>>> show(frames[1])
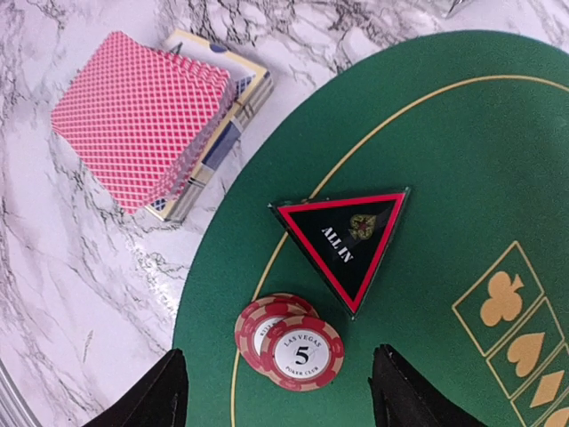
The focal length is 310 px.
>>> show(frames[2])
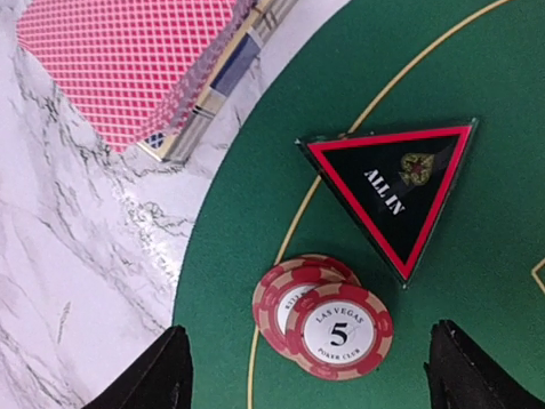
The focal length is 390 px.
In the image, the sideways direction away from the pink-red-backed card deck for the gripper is right.
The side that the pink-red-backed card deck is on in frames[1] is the left.
